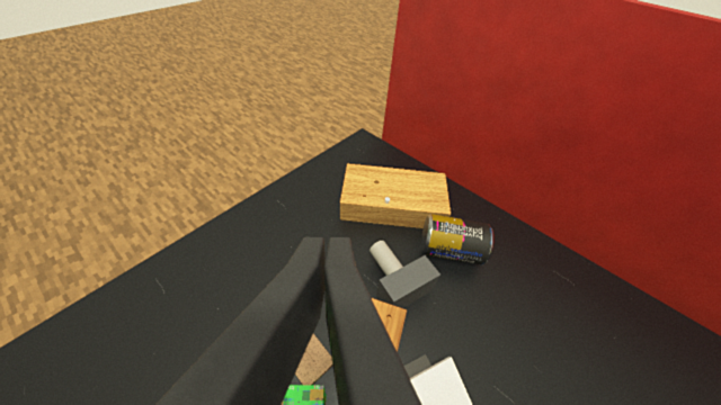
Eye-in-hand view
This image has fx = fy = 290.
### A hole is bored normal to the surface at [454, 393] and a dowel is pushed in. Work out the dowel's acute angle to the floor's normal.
22°

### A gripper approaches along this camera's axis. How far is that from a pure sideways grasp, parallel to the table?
49°

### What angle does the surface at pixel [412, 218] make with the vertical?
0°

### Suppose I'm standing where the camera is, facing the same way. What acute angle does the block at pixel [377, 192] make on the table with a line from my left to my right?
5°

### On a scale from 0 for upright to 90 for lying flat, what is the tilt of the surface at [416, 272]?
90°

